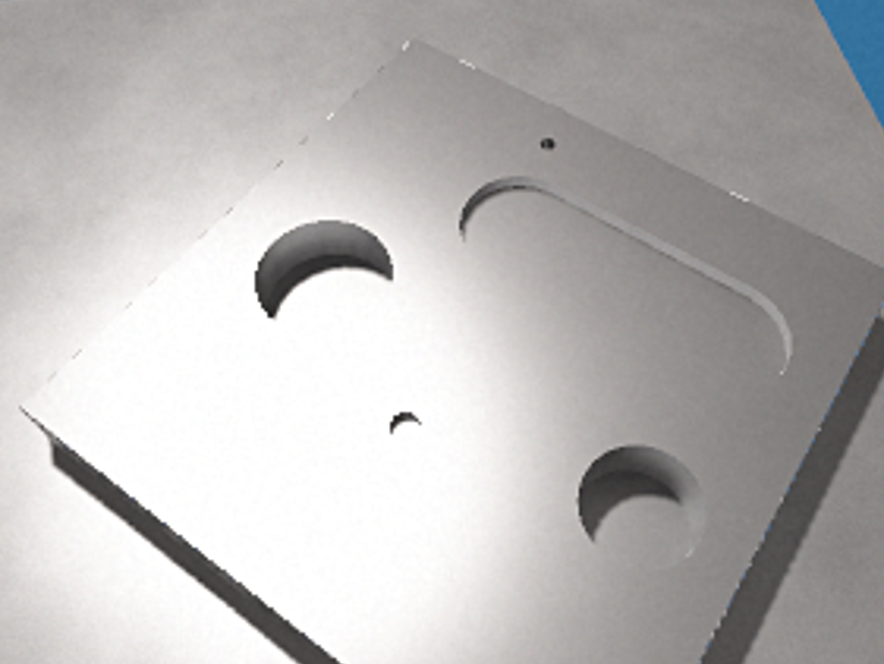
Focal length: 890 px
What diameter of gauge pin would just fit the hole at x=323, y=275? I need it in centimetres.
Approximately 4 centimeters.
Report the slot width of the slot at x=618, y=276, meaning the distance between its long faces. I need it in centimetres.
Approximately 4 centimeters.
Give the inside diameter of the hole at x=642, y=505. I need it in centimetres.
Approximately 3 centimeters.
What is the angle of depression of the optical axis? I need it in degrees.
Approximately 60 degrees.
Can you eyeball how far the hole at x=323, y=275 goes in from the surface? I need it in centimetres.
Approximately 2 centimeters.
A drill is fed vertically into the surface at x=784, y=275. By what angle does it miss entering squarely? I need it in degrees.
Approximately 0 degrees.
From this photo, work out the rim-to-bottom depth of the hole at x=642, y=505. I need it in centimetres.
Approximately 2 centimeters.
